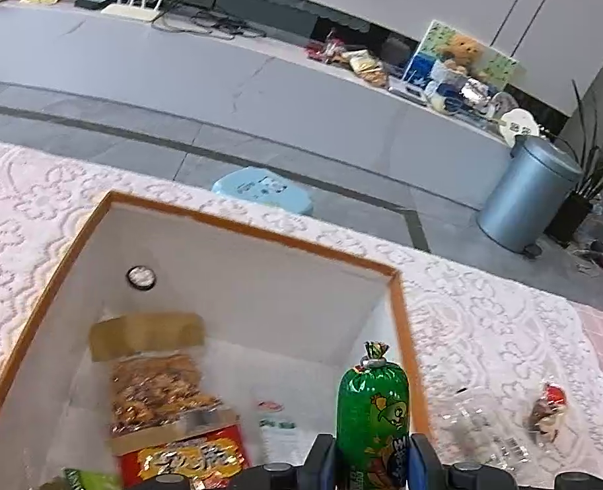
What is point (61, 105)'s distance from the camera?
1484mm

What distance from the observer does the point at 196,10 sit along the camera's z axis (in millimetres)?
1635

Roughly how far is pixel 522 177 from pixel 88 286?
1.573 m

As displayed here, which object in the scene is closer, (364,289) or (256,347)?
(364,289)

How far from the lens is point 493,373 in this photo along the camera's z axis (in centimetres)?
46.1

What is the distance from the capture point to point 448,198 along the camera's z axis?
179.7 cm

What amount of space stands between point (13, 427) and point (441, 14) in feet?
6.052

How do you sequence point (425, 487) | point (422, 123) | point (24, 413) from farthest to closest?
point (422, 123)
point (24, 413)
point (425, 487)

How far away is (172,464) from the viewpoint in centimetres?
25.9

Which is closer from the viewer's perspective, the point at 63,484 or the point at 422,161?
the point at 63,484

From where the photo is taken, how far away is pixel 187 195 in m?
0.542

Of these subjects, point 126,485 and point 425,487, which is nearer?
point 425,487

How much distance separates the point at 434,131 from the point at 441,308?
1262 mm

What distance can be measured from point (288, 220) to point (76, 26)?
1364 millimetres

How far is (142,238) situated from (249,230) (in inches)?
2.96

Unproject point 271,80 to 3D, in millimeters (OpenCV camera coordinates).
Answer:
(-112, -545, 1576)

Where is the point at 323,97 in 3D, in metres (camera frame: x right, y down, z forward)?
(0.063, -0.496, 1.607)

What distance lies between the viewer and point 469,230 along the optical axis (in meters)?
1.680

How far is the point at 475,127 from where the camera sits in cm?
165.9

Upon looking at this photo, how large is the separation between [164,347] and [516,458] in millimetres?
311

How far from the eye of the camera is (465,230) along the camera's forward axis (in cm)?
165.7

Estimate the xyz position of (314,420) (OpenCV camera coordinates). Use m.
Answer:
(0.007, 0.127, 0.344)

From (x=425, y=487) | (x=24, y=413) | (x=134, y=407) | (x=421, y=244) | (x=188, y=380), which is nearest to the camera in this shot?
(x=425, y=487)
